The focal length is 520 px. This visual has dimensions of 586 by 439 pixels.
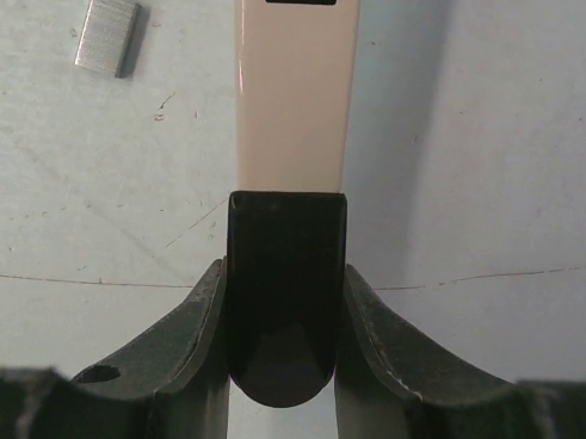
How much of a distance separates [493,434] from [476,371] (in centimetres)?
4.1

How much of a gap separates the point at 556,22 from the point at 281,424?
0.537ft

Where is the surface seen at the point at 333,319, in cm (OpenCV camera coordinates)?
(1.0, 2.4, 12.2)

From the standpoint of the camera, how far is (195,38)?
0.15 metres

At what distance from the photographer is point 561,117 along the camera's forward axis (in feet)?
0.56

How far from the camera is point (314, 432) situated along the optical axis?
0.612 ft

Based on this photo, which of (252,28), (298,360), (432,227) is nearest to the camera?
(252,28)

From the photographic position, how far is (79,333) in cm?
16.9

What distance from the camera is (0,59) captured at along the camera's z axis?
5.80 inches

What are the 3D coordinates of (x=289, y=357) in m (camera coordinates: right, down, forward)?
(-0.001, 0.033, 0.124)

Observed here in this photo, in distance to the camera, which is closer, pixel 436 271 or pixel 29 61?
pixel 29 61

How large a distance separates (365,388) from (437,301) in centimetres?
11.4

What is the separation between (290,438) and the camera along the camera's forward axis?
7.32 inches

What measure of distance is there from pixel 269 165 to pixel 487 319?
0.11 metres

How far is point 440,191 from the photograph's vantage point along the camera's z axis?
0.562 feet

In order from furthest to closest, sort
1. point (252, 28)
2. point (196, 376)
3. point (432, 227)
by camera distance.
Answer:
point (432, 227) > point (252, 28) > point (196, 376)

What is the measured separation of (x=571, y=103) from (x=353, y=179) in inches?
3.03

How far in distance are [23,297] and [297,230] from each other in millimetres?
102

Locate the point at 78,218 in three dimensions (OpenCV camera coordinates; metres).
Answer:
(-0.067, 0.000, 0.160)

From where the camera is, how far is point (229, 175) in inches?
6.39

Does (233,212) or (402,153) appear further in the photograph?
(402,153)

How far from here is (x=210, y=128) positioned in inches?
6.24

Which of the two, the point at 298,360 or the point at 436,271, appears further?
the point at 436,271
